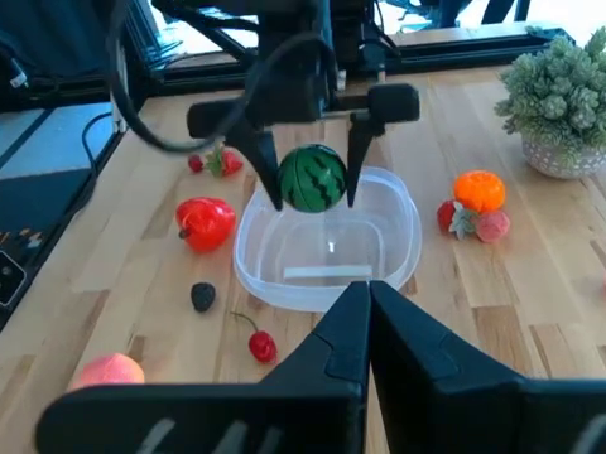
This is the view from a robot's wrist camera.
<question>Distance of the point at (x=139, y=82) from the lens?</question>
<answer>0.730 meters</answer>
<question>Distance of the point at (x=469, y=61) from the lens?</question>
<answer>0.696 meters</answer>
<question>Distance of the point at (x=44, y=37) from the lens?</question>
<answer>0.812 meters</answer>
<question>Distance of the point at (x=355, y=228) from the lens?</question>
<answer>0.451 meters</answer>
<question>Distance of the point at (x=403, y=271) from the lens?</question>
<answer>0.387 meters</answer>
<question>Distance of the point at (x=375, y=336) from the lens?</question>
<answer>0.087 meters</answer>
